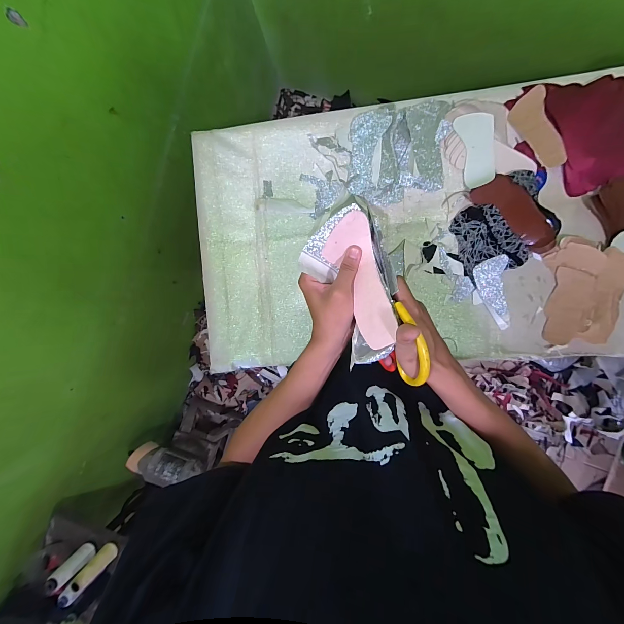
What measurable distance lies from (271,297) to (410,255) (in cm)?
35.6

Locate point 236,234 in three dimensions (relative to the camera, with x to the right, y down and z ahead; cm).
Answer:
(-19.2, -19.7, 73.2)

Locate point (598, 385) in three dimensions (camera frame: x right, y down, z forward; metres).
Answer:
(1.325, 0.341, 1.325)

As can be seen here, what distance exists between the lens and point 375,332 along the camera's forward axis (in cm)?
32.9

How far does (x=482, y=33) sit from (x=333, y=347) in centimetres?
119.2

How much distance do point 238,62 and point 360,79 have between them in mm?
530

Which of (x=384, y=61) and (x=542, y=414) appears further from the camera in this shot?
(x=542, y=414)

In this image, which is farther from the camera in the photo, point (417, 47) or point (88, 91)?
point (417, 47)

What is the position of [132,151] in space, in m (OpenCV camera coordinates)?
(-0.478, -0.426, 0.763)

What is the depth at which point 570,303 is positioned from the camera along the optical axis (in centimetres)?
62.5

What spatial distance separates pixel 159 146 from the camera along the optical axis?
850 millimetres

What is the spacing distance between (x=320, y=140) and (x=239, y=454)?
68.6cm

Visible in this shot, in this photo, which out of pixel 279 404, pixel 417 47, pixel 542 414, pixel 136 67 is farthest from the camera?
pixel 542 414

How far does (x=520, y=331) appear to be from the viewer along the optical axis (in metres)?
0.67

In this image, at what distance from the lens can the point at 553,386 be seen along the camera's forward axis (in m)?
1.33

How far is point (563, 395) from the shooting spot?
52.38 inches

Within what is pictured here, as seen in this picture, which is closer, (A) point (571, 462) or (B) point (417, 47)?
(B) point (417, 47)

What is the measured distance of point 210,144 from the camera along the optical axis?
712mm

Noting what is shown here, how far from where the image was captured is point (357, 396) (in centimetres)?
36.4

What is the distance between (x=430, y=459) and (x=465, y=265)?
524 millimetres

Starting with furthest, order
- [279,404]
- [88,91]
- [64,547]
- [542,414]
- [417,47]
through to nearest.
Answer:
[542,414], [417,47], [64,547], [88,91], [279,404]

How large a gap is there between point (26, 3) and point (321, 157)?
0.56 m

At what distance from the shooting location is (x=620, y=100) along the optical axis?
579 mm
